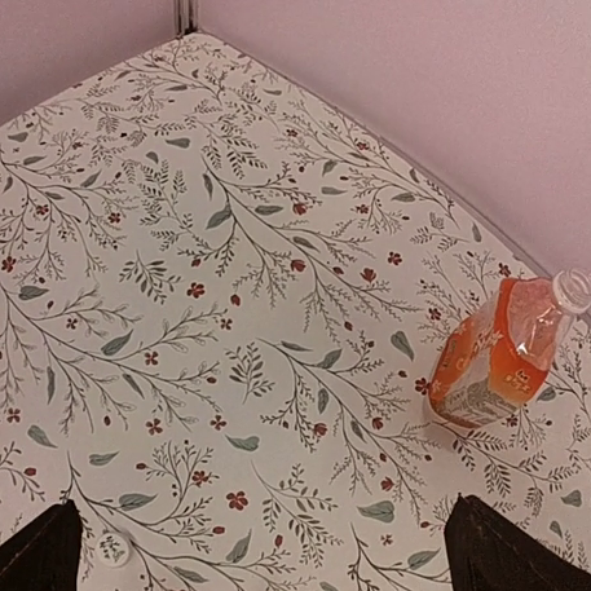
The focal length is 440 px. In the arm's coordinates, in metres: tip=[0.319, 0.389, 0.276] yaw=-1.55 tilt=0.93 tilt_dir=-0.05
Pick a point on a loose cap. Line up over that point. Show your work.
Loose cap: at (114, 550)
Spot straight below the gripper: (233, 524)
Error right in the image ≈ -0.097 m
Error up in the image ≈ -0.027 m
Image right, in the arm's axes = (cos(yaw), sin(yaw)) = (cos(-1.55), sin(-1.55)) = (0.021, -1.000)
Image up, in the arm's axes = (-sin(yaw), cos(yaw)) = (1.000, 0.021)
Move = error right * image right + error up * image up = -0.097 * (0.021, -1.000) + (-0.027) * (1.000, 0.021) = (-0.029, 0.096) m
New position = tip + move = (0.319, 0.389) + (-0.029, 0.096) = (0.290, 0.485) m
Distance to move = sqrt((-0.029)^2 + 0.096^2) = 0.100 m
Lined up before moving (within 0.02 m)? 0.100 >= 0.02, so no
